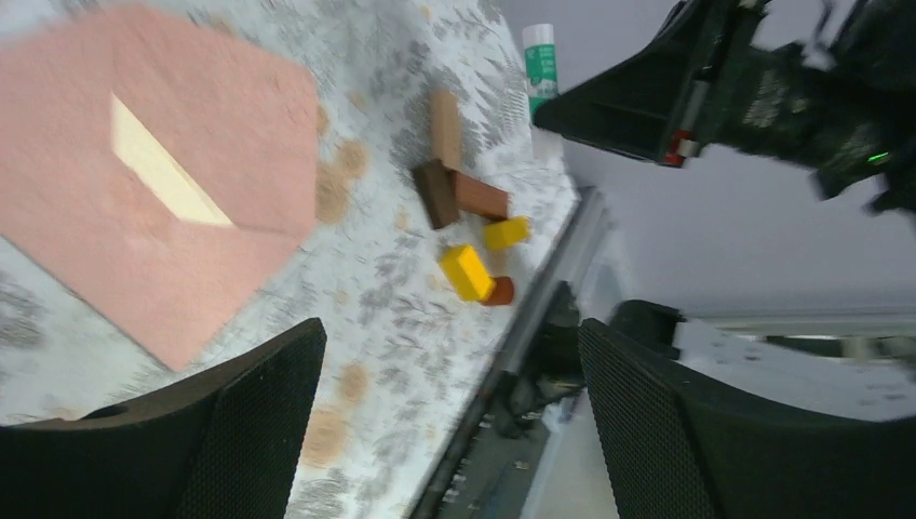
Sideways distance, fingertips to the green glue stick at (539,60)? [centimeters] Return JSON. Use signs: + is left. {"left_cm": -5.1}
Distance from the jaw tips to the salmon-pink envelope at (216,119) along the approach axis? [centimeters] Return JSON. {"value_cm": 16.5}
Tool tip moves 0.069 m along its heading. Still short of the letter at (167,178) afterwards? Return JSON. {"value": true}
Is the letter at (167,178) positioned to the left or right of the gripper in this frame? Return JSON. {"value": "left"}
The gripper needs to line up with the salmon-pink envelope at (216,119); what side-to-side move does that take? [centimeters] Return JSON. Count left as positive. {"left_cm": 14.6}
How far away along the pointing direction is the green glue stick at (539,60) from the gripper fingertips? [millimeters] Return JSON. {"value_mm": 198}
